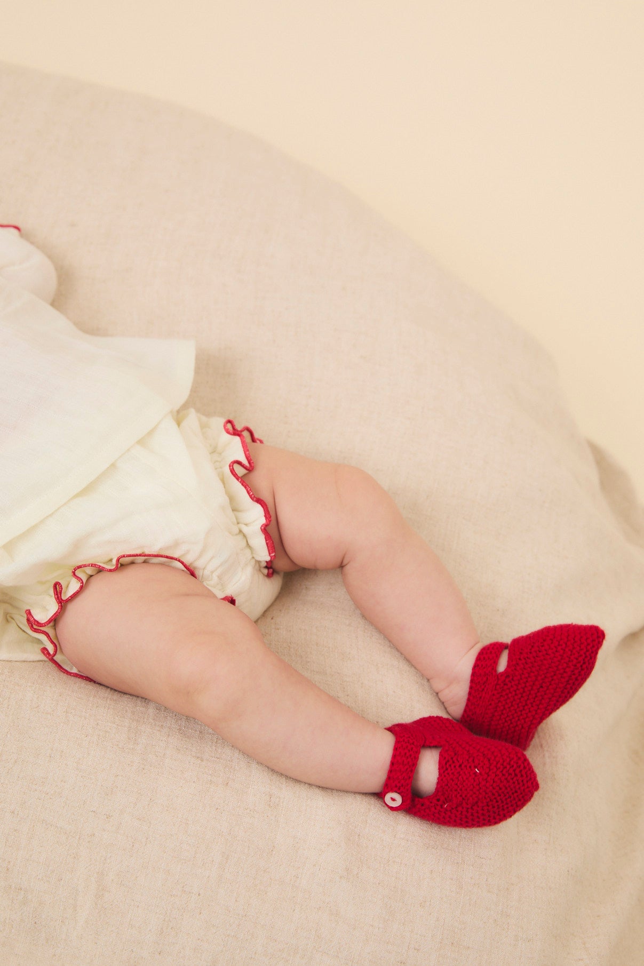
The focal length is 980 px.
depth to the knitted baby shoe seen at (461, 776): 21.3 in.
the knitted baby shoe seen at (461, 776) grasp width: 2.1 in.
